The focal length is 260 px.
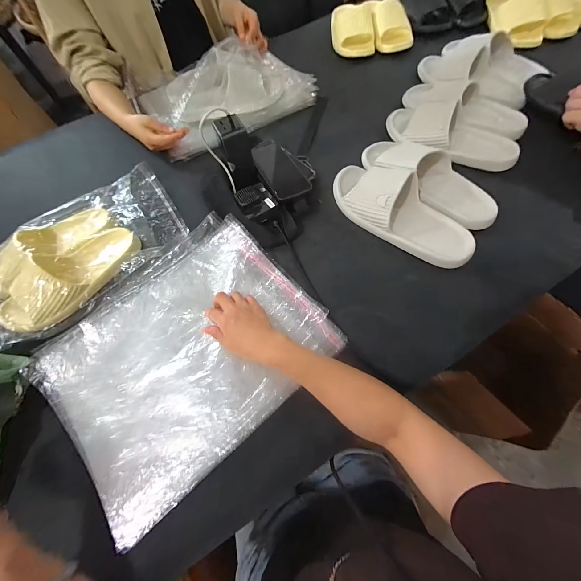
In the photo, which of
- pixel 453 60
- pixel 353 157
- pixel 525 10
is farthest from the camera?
pixel 525 10

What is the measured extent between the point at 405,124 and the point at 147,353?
0.691 metres

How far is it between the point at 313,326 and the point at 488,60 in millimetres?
791

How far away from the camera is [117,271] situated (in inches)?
18.67

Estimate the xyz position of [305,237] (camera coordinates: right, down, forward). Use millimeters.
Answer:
(30, -104, 503)

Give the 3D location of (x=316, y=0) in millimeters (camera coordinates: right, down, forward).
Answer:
(125, -1390, 1232)

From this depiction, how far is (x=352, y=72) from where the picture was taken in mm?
672

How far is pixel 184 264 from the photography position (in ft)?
1.551

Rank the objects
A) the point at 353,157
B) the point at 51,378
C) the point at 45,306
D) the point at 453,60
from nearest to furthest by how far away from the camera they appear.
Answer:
the point at 51,378, the point at 45,306, the point at 353,157, the point at 453,60

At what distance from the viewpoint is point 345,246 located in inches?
18.96

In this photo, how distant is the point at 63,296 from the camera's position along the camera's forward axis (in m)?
0.452

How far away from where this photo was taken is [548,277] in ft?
1.446

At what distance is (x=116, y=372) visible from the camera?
41.4 cm

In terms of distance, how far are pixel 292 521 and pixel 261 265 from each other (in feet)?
1.631

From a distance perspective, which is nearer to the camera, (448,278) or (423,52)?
(448,278)

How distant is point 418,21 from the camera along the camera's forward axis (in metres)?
0.770

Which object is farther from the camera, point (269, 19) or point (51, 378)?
point (269, 19)

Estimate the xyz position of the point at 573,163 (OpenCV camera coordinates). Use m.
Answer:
(0.562, -0.252, 0.511)

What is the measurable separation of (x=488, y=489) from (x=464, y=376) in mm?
620

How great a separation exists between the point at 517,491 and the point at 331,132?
677 mm

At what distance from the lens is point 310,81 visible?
0.668m

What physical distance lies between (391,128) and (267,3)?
116.9 centimetres

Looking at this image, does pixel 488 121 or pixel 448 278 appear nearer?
pixel 448 278
